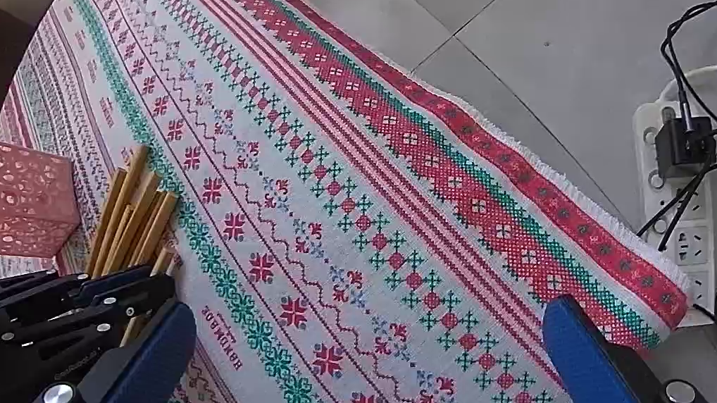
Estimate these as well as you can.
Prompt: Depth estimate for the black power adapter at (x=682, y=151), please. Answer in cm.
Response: ~26.9 cm

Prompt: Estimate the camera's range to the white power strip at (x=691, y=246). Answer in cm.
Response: ~30.7 cm

